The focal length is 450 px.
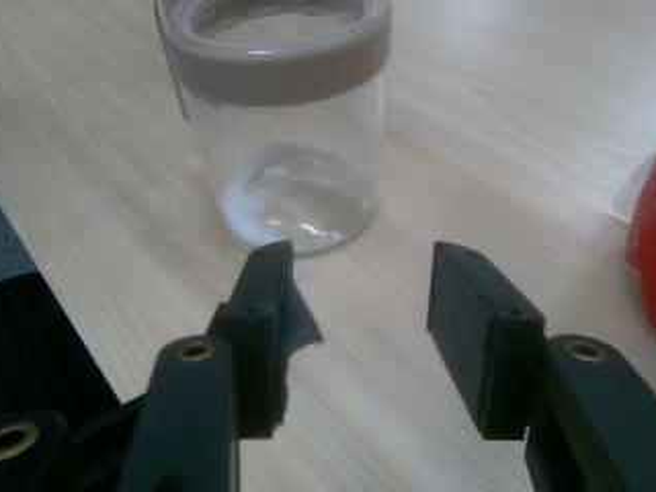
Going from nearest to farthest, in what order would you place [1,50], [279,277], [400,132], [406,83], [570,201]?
[279,277]
[570,201]
[400,132]
[406,83]
[1,50]

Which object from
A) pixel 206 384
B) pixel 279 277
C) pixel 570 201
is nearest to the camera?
pixel 206 384

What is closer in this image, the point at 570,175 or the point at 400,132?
the point at 570,175

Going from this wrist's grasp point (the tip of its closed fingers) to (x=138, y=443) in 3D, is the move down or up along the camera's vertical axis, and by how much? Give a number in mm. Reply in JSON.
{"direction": "down", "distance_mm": 17}

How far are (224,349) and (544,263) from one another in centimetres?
16.4

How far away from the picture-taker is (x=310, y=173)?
171 mm

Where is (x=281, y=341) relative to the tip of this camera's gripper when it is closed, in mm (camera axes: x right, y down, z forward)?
(-15, 11, -31)

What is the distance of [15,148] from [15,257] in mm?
823

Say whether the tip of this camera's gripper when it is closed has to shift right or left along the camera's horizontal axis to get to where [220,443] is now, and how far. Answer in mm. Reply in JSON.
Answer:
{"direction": "left", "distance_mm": 20}

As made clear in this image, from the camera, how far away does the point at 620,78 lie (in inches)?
11.18

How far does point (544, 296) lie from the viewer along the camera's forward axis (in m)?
0.181

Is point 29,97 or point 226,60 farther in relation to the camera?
point 29,97

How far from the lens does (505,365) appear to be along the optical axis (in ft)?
0.233

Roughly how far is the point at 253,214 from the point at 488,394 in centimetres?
13.5

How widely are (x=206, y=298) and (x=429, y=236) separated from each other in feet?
0.337

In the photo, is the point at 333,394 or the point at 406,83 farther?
the point at 406,83

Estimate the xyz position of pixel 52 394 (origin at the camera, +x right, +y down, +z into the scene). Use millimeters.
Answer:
(-167, 90, 266)

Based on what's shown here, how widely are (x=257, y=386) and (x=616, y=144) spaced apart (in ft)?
0.816

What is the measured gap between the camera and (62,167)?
0.249 meters

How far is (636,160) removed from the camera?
0.232m

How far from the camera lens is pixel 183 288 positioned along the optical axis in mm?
191

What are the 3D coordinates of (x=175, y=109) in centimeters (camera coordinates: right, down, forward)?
(-9.8, -8.7, 28.3)

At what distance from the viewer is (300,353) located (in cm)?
16.9

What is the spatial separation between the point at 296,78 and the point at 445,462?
129 millimetres

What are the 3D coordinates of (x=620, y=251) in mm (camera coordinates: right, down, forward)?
(127, 2, 194)

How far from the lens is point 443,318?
0.094 m

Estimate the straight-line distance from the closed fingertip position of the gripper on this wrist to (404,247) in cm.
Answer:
9.3
